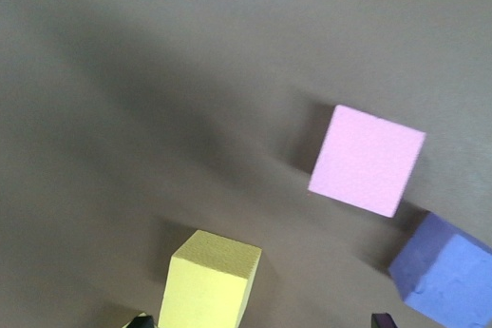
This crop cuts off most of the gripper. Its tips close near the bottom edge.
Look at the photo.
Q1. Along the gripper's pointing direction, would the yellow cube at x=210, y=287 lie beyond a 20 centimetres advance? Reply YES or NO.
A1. NO.

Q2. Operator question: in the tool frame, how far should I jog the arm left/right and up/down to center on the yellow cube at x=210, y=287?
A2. Left 4.6 centimetres, down 2.8 centimetres.

